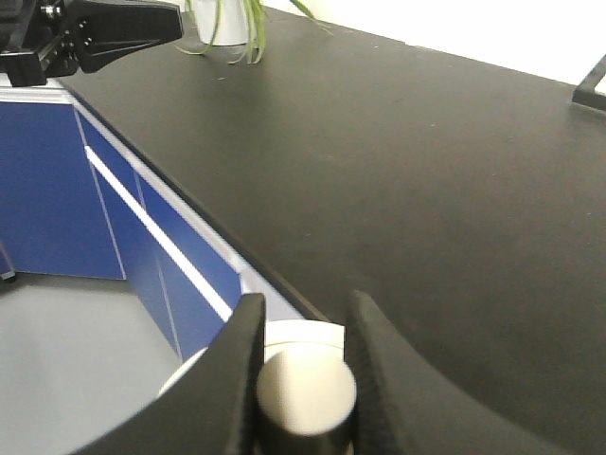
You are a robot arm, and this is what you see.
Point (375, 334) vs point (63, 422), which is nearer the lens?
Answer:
Point (375, 334)
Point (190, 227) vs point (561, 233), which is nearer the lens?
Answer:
Point (561, 233)
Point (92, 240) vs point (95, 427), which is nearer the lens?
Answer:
Point (95, 427)
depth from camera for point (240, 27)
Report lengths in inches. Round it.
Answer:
About 44 in
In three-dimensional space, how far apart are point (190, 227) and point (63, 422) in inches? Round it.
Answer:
About 31 in
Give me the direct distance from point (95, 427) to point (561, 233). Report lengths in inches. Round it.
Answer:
About 45 in
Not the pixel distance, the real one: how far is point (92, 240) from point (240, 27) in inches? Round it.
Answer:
About 30 in
